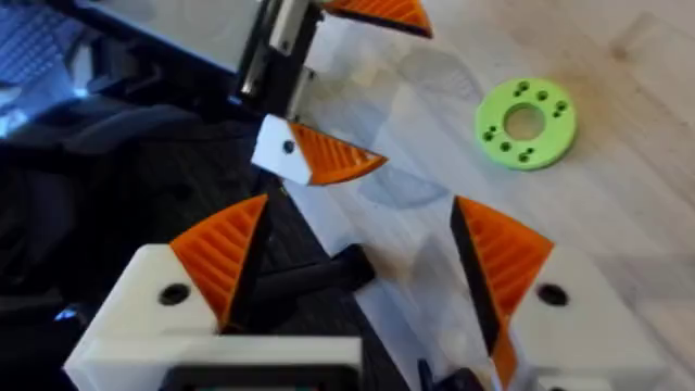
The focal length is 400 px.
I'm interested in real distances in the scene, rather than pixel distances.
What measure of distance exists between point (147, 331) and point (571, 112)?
1.227 ft

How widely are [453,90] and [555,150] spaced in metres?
0.123

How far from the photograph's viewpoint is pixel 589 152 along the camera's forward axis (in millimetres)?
368

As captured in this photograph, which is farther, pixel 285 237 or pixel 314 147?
pixel 285 237

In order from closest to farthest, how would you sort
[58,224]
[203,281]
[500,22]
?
[203,281]
[500,22]
[58,224]

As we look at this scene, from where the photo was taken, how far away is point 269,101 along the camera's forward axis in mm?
307

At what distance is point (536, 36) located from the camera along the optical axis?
0.396m

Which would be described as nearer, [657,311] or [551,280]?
[551,280]

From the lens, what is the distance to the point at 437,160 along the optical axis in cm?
42.9

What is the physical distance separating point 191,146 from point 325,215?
1482 mm

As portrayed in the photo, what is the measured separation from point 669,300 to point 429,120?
0.269 metres

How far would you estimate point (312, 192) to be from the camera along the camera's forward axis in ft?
1.623

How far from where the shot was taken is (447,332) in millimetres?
410

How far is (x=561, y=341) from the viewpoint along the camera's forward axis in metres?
0.103

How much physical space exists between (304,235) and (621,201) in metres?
1.232

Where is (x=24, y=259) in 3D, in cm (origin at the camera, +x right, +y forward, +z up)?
(-119.9, 144.9, -25.5)

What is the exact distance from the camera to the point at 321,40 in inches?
19.92

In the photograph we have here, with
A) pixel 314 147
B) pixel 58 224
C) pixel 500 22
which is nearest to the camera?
pixel 314 147

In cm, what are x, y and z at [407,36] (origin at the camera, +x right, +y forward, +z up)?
(6.4, 45.5, 17.6)

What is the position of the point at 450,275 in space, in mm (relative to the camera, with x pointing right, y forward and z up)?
(102, 414, -90)

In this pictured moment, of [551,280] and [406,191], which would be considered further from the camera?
[406,191]

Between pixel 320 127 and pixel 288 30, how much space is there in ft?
0.683

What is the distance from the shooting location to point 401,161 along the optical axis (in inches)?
17.62
